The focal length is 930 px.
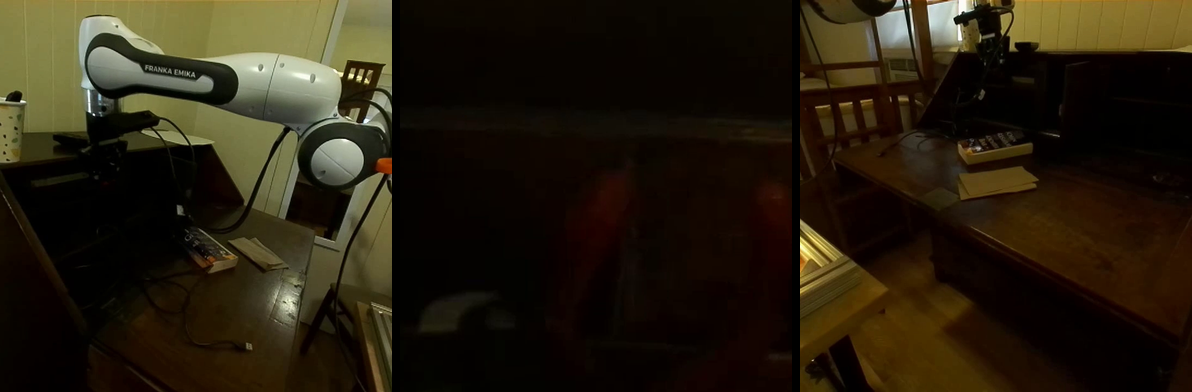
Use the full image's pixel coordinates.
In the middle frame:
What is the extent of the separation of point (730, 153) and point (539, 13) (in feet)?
0.294

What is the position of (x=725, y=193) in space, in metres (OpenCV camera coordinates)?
(0.049, -0.001, 0.364)

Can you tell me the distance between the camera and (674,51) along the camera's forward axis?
0.349 meters

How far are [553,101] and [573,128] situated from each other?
0.043 ft

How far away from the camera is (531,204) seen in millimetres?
370

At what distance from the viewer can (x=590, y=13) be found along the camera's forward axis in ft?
1.131

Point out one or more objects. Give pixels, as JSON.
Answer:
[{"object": "pliers", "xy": [773, 257]}]

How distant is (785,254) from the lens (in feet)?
0.591

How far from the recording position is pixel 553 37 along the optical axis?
0.349m

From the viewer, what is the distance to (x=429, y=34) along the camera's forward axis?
1.153 feet

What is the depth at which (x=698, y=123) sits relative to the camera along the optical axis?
0.359 m

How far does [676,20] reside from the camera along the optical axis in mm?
344

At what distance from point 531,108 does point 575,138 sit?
0.022 metres

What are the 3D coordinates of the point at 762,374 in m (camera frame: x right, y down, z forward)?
(0.041, 0.045, 0.240)

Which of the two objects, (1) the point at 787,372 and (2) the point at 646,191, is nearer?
(1) the point at 787,372

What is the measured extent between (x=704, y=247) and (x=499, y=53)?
0.111 m

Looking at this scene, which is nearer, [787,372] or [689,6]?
[787,372]
